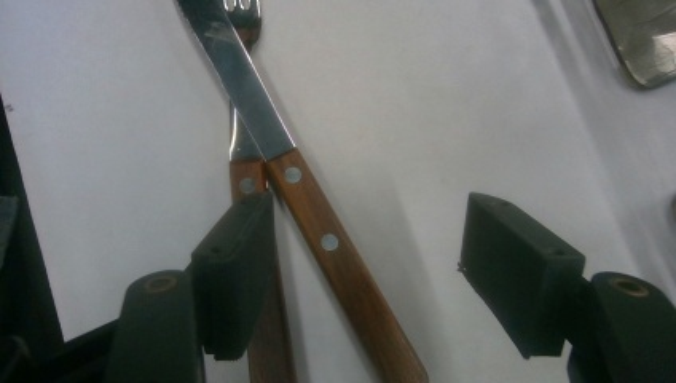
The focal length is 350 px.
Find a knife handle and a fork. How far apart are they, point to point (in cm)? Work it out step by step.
Knife handle: at (391, 351), depth ≈ 12.4 cm
Fork: at (271, 355), depth ≈ 10.1 cm
Difference in the image plane ≈ 4.0 cm
Depth difference = 12.4 - 10.1 = 2.3 cm
Straight-line distance = √(difference in the image plane² + depth difference²) = √(4.0² + 2.3²) = 4.6 cm
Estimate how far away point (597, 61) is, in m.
0.151
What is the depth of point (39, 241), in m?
0.130
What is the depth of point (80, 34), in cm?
14.1
